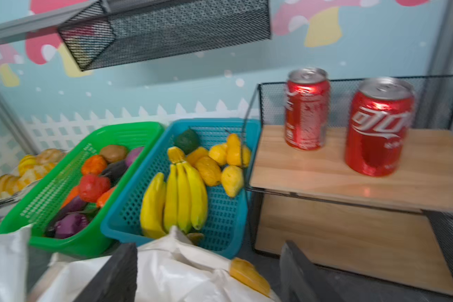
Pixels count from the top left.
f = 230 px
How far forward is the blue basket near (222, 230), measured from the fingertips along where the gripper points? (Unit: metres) 0.279 m
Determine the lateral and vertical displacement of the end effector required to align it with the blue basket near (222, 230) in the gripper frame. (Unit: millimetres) Right: 32 mm and down: 315 mm
